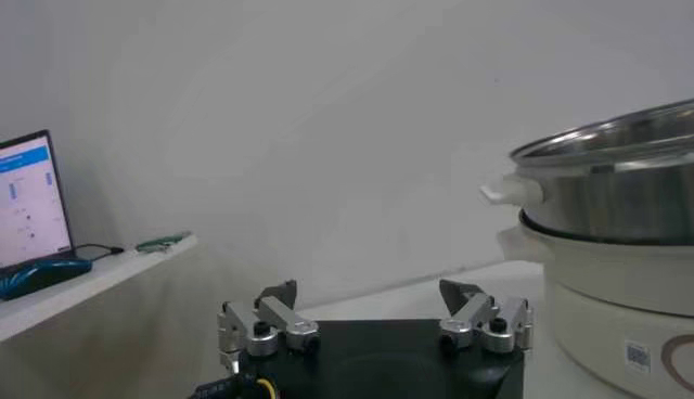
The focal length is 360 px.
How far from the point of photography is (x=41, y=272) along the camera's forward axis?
0.435 meters

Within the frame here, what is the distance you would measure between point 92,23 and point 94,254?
0.436m

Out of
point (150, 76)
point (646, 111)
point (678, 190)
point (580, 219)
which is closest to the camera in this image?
point (678, 190)

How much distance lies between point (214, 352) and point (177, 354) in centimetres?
8.3

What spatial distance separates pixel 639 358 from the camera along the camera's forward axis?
0.278 meters

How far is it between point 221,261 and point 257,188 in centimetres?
16.9

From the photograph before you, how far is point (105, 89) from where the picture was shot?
2.206ft

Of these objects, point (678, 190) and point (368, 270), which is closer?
point (678, 190)

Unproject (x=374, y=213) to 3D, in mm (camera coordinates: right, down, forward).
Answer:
(45, 19, 674)

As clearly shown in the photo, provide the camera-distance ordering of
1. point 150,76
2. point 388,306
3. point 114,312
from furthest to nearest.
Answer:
point 114,312
point 150,76
point 388,306

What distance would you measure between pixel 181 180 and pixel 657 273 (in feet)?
2.326

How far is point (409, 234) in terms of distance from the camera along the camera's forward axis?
67.6 centimetres

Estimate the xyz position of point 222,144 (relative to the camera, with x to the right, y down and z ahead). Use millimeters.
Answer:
(-242, -110, 674)

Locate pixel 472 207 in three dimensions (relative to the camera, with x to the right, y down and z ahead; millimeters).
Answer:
(225, 9, 659)

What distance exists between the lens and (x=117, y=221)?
0.714 m

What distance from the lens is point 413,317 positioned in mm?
553

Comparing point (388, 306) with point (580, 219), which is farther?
point (388, 306)

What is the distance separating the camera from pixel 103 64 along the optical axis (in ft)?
2.181

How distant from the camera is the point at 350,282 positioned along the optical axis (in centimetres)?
69.9

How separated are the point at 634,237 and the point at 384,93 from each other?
46.4 cm

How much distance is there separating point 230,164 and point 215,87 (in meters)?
0.144

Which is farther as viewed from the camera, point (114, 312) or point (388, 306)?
point (114, 312)

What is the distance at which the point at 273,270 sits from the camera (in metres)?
0.707
